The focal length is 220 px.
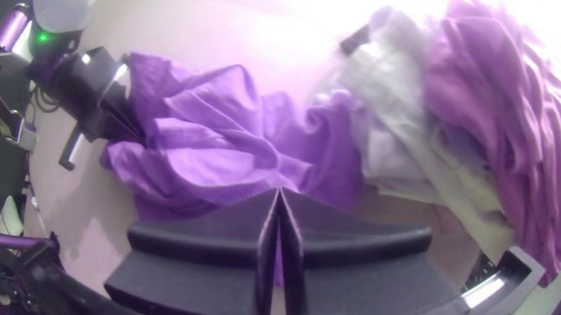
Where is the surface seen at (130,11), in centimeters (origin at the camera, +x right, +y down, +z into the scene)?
(-37.1, -34.3, 34.1)

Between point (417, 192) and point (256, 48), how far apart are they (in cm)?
26.2

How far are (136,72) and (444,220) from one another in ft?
1.355

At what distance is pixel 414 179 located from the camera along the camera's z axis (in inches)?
6.07

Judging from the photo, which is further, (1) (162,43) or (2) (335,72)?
(1) (162,43)

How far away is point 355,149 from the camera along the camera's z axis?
18.5 centimetres

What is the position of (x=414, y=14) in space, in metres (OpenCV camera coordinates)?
(0.109, -0.112, 0.122)

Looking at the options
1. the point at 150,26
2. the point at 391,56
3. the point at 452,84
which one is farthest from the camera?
the point at 150,26

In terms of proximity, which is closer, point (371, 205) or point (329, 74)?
point (371, 205)

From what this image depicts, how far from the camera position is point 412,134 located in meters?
0.135

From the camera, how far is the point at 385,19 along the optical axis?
194mm

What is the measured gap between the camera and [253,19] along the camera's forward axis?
0.284m

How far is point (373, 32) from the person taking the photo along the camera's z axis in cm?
21.4

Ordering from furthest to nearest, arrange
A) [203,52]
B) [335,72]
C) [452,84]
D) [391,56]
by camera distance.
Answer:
[203,52] → [335,72] → [391,56] → [452,84]

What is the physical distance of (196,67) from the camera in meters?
0.275

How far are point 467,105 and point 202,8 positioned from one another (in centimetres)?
40.8

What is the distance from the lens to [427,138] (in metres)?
0.132

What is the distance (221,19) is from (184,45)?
7.4 centimetres

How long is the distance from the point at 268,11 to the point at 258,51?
8.9 centimetres

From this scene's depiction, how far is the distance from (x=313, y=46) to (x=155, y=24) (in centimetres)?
31.1

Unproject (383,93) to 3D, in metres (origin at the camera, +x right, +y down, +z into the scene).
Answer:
(0.077, -0.047, 0.144)

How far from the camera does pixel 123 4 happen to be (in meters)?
0.359

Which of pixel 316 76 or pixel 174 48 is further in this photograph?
pixel 174 48
